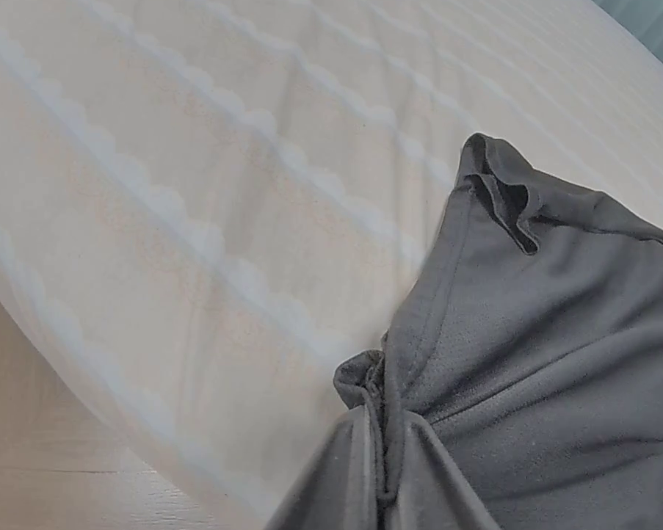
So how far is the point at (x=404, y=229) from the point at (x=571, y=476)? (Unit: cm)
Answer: Straight line: 16.5 centimetres.
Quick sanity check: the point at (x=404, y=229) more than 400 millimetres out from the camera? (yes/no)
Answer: no
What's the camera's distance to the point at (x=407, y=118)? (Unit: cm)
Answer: About 26.6 centimetres from the camera.
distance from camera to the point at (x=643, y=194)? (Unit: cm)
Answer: I'd say 34.2 centimetres.
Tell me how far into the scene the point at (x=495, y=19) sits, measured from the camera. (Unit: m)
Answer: Roughly 0.431 metres.
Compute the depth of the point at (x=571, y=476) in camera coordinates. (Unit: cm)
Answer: I'd estimate 16.0 centimetres.
